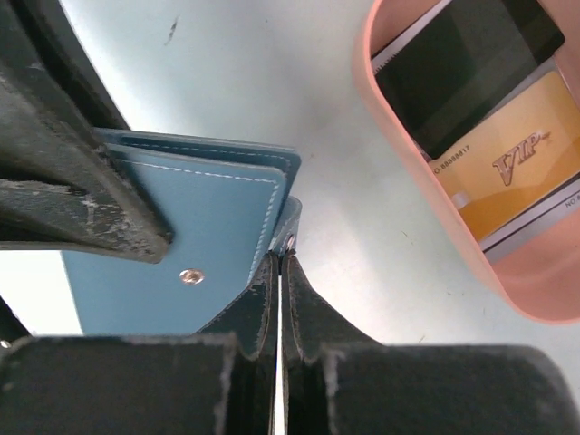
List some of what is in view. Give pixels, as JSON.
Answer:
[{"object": "salmon-pink tray", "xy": [368, 100]}]

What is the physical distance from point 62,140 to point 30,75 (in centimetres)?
1.5

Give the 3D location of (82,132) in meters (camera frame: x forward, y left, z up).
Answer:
(0.097, 0.052, 0.021)

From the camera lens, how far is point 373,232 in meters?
0.226

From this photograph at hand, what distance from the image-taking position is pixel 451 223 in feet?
0.644

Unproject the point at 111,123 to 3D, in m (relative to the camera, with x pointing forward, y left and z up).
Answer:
(0.115, 0.054, 0.028)

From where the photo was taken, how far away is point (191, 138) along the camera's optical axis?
0.120m

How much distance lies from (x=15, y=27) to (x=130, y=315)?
111mm

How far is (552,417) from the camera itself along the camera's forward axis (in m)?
0.029

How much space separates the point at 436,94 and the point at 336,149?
0.187 feet

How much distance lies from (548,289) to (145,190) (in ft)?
0.725

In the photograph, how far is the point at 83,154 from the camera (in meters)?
0.097

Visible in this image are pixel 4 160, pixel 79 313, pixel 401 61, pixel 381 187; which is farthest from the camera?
pixel 381 187

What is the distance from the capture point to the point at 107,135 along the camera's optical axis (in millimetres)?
113

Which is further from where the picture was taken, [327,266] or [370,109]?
[327,266]

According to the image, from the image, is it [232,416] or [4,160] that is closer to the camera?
[232,416]

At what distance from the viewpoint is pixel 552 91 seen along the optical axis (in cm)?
20.0

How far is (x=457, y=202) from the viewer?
212 mm
